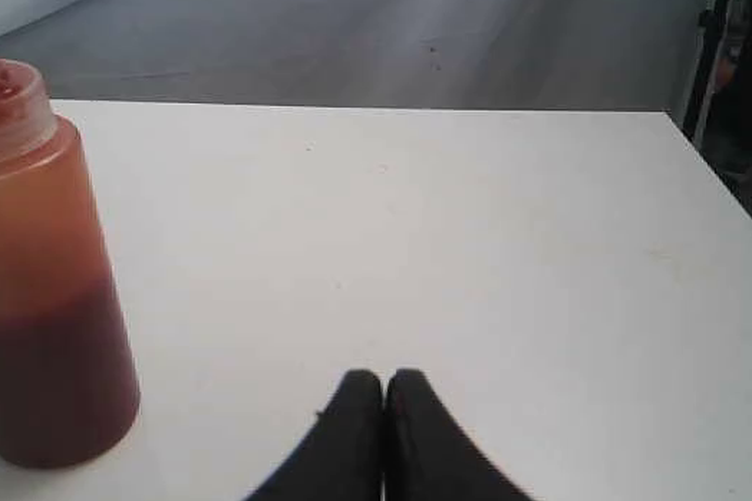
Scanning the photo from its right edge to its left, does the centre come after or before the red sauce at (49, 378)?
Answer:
before
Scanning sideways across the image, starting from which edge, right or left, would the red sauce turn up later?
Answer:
right
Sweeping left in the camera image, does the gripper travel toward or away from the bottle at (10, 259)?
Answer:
toward
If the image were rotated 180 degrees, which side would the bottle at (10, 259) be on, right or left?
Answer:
right
